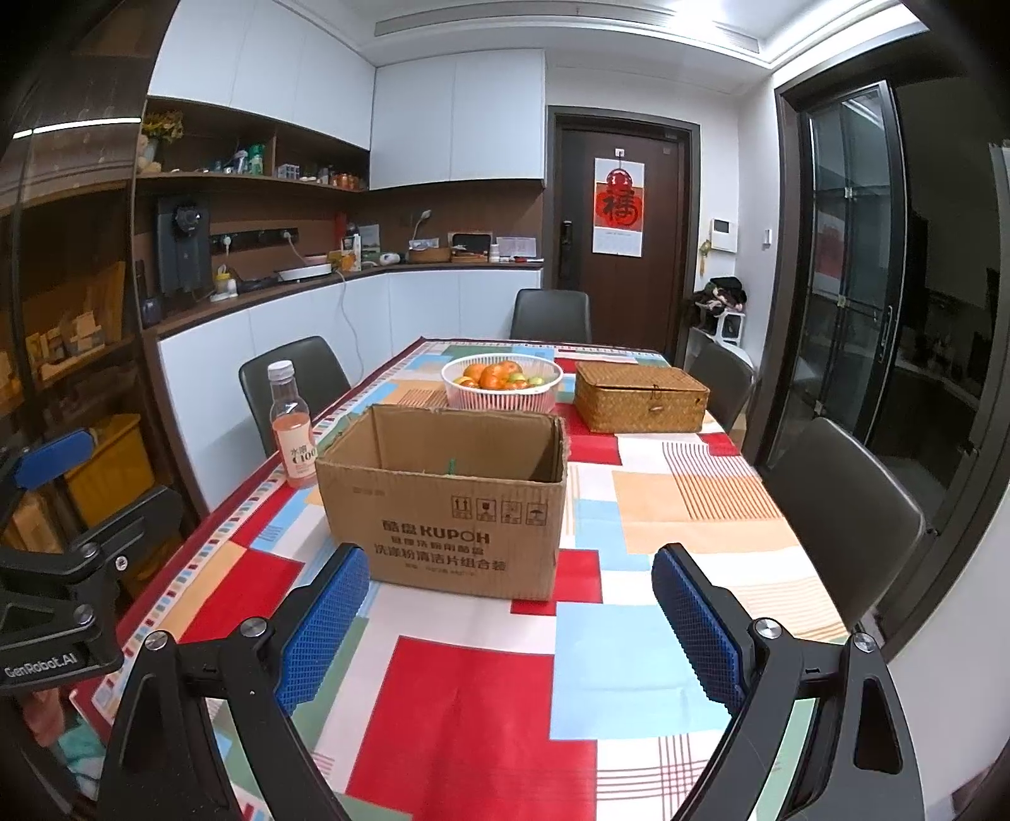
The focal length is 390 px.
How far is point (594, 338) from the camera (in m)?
2.58
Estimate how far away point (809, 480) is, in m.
0.55
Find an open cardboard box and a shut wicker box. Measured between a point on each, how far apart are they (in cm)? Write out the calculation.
Open cardboard box: at (442, 498), depth: about 32.3 cm
Shut wicker box: at (642, 395), depth: about 69.3 cm
Gap across the image: about 32.8 cm
Depth gap = 69.3 - 32.3 = 37.0 cm
Total distance = sqrt(gap across the image^2 + depth gap^2) = sqrt(32.8^2 + 37.0^2) = 49.4 cm
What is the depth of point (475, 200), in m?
2.07
